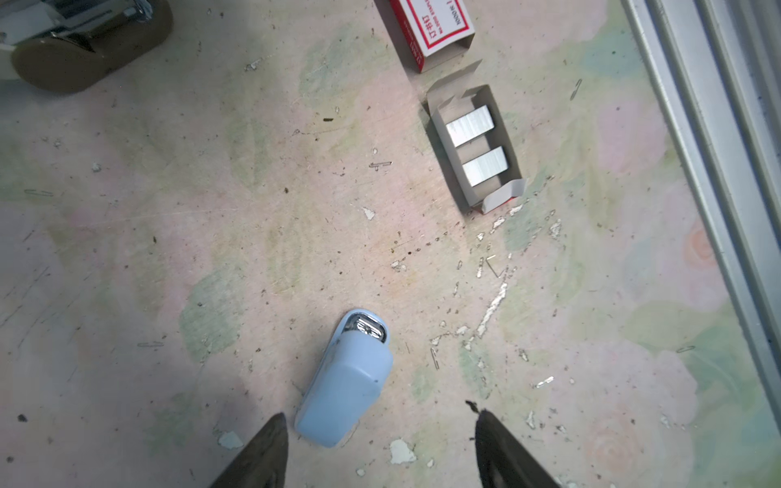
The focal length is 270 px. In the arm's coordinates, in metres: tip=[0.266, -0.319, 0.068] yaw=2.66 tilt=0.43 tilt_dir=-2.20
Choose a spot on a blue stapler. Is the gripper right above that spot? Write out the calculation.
Blue stapler: pixel (344, 389)
Where the gripper would land: (374, 398)
Error right in the image ~ -0.012 m
Error up in the image ~ 0.004 m
Image right, in the arm's axes = (cos(yaw), sin(yaw)) = (cos(2.66), sin(2.66)) = (-0.886, 0.463)
Image up, in the arm's axes = (-sin(yaw), cos(yaw)) = (-0.463, -0.886)
Move = error right * image right + error up * image up = -0.012 * (-0.886, 0.463) + 0.004 * (-0.463, -0.886) = (0.009, -0.009) m
New position = tip + move = (0.266, -0.319) + (0.009, -0.009) = (0.275, -0.328) m
Distance to move = sqrt(0.009**2 + (-0.009)**2) = 0.013 m
Lined up (within 0.02 m)? 0.013 < 0.02, so yes
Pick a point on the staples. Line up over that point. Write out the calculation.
Staples: pixel (468, 127)
Where the gripper would land: (374, 398)
Error right in the image ~ 0.053 m
Error up in the image ~ 0.118 m
Image right, in the arm's axes = (cos(yaw), sin(yaw)) = (cos(2.66), sin(2.66)) = (-0.886, 0.463)
Image up, in the arm's axes = (-sin(yaw), cos(yaw)) = (-0.463, -0.886)
Move = error right * image right + error up * image up = 0.053 * (-0.886, 0.463) + 0.118 * (-0.463, -0.886) = (-0.102, -0.080) m
New position = tip + move = (0.266, -0.319) + (-0.102, -0.080) = (0.164, -0.399) m
Distance to move = sqrt((-0.102)**2 + (-0.080)**2) = 0.130 m
Lined up to begin with (within 0.02 m)? 0.130 >= 0.02, so no
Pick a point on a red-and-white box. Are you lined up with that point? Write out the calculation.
Red-and-white box: pixel (432, 25)
Where the gripper would land: (374, 398)
Error right in the image ~ 0.031 m
Error up in the image ~ 0.161 m
Image right, in the arm's axes = (cos(yaw), sin(yaw)) = (cos(2.66), sin(2.66)) = (-0.886, 0.463)
Image up, in the arm's axes = (-sin(yaw), cos(yaw)) = (-0.463, -0.886)
Move = error right * image right + error up * image up = 0.031 * (-0.886, 0.463) + 0.161 * (-0.463, -0.886) = (-0.102, -0.128) m
New position = tip + move = (0.266, -0.319) + (-0.102, -0.128) = (0.164, -0.447) m
Distance to move = sqrt((-0.102)**2 + (-0.128)**2) = 0.164 m
Lined up (within 0.02 m)? 0.164 >= 0.02, so no
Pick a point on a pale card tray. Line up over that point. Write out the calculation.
Pale card tray: pixel (503, 198)
Where the gripper would land: (374, 398)
Error right in the image ~ 0.069 m
Error up in the image ~ 0.081 m
Image right, in the arm's axes = (cos(yaw), sin(yaw)) = (cos(2.66), sin(2.66)) = (-0.886, 0.463)
Image up, in the arm's axes = (-sin(yaw), cos(yaw)) = (-0.463, -0.886)
Move = error right * image right + error up * image up = 0.069 * (-0.886, 0.463) + 0.081 * (-0.463, -0.886) = (-0.099, -0.040) m
New position = tip + move = (0.266, -0.319) + (-0.099, -0.040) = (0.167, -0.359) m
Distance to move = sqrt((-0.099)**2 + (-0.040)**2) = 0.107 m
Lined up to begin with (within 0.02 m)? 0.107 >= 0.02, so no
